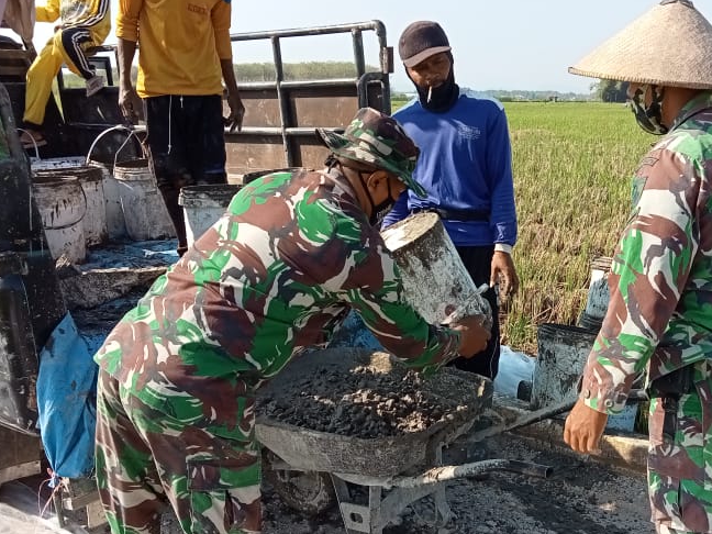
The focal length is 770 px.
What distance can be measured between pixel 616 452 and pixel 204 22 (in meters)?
3.17

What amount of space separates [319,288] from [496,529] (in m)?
1.65

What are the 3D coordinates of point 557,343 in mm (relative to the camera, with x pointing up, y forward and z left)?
(-387, 3845, -1026)

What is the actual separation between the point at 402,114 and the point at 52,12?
378cm

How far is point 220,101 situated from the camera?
15.3ft

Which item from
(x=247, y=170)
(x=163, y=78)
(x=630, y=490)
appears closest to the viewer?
(x=630, y=490)

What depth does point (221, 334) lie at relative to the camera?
222 cm

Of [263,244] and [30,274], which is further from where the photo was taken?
[30,274]

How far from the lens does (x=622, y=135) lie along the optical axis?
66.6 ft

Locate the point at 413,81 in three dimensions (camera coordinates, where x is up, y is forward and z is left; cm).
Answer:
(88, 373, -28)

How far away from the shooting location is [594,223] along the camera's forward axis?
737 centimetres

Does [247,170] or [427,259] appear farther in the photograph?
[247,170]

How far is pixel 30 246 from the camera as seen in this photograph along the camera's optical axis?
286cm

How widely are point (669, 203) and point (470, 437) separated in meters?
1.38

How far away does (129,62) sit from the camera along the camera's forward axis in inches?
172

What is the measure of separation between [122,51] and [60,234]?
104 cm

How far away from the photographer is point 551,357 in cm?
389

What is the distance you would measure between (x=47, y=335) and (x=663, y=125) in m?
2.20

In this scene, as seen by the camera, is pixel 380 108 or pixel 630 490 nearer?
pixel 630 490

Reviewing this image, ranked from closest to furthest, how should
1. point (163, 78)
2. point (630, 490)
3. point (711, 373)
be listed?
point (711, 373)
point (630, 490)
point (163, 78)

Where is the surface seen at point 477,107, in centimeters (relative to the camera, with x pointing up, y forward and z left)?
(77, 374, -59)

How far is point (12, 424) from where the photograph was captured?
2947 millimetres

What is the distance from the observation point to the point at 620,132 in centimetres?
2206
